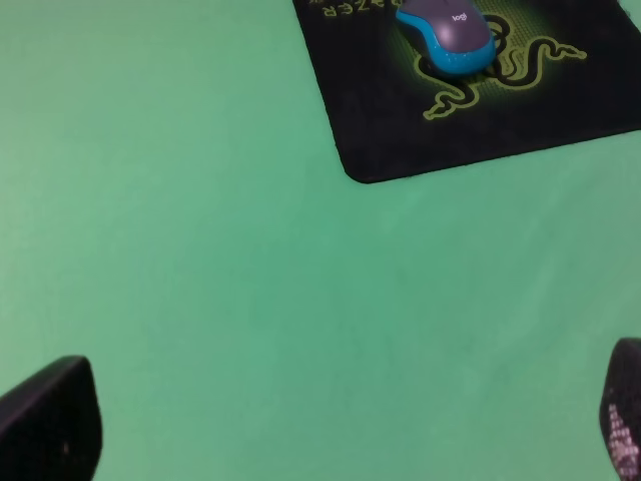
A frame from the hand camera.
required end effector move to reach the mouse at (446, 30)	right 9 centimetres, up 4 centimetres, forward 40 centimetres
